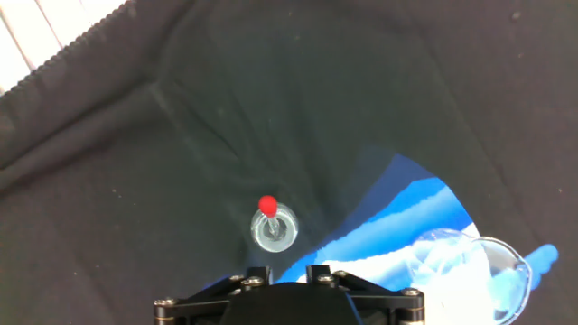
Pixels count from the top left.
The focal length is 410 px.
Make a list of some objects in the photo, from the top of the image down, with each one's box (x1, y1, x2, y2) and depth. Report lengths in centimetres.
clear plastic cup: [251, 203, 298, 253]; 37.2 cm
clear plastic cup: [406, 229, 532, 325]; 44.8 cm

